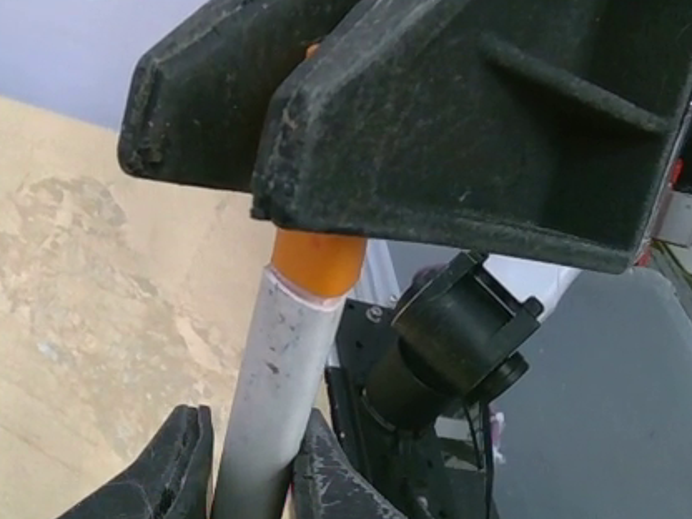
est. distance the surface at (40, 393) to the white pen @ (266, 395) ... 36.2 cm
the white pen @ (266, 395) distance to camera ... 10.6 cm
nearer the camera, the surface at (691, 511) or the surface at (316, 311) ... the surface at (316, 311)
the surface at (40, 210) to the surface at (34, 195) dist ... 1.6 cm
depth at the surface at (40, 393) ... 41.8 cm
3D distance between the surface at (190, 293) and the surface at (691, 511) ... 49.6 cm
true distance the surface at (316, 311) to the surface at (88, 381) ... 38.6 cm
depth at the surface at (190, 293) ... 53.9 cm
